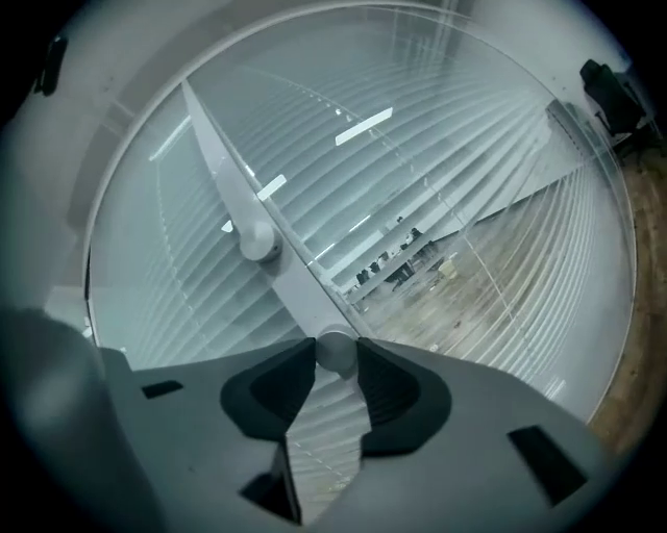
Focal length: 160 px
[request] The spot at pixel column 335, row 146 closer than 90mm to the lens?
[reply] Nope
[request] Along the viewing direction, how far away is the spot at pixel column 281, row 123? Reply in plain English.
[reply] The z-distance from the camera to the spot at pixel column 281, row 123 is 175mm.
[request] What's the camera's distance to the spot at pixel column 220, row 350? Reply in plain English.
[reply] In this image, the depth of the spot at pixel column 220, row 350 is roughly 172mm.
[request] Give an estimate of the distance between the spot at pixel column 273, row 233 and the spot at pixel column 275, row 148. Reply in plain English.
[reply] Measured point to point, the spot at pixel column 273, row 233 and the spot at pixel column 275, row 148 are 148mm apart.
[request] whats closer to the camera the spot at pixel column 273, row 233 or the spot at pixel column 324, row 188
Reply in plain English.
[reply] The spot at pixel column 273, row 233 and the spot at pixel column 324, row 188 differ in depth, and the closer of them is the spot at pixel column 273, row 233.
